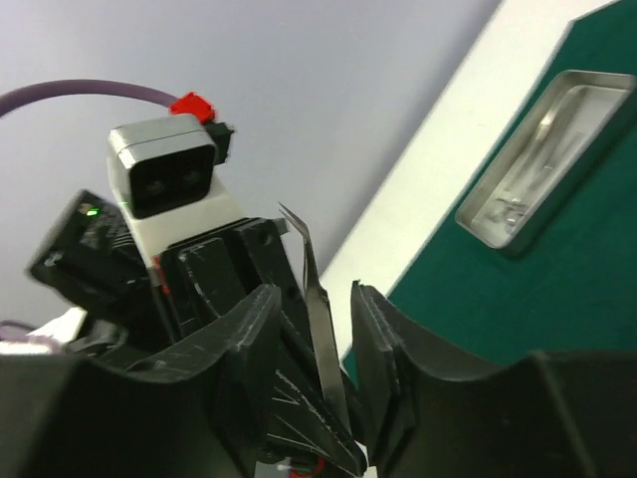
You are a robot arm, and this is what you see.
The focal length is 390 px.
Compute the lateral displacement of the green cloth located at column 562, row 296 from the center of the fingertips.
228 mm right.
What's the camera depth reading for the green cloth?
Roughly 354 mm.
